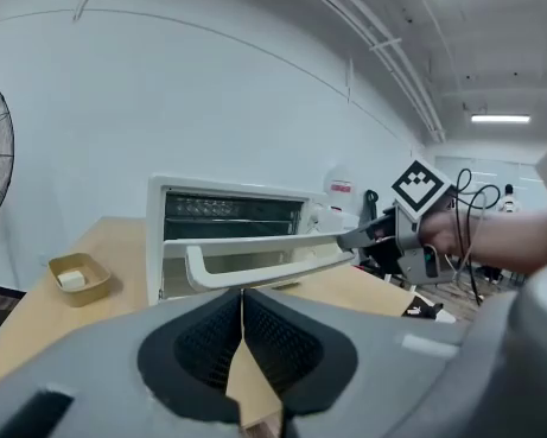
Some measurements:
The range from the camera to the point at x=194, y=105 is 94.5 cm.
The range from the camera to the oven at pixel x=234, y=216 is 37.4 cm.
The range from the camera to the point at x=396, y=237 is 22.3 cm.
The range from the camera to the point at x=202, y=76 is 92.4 cm.
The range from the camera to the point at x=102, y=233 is 53.2 cm.
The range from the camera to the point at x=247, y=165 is 126.8 cm.
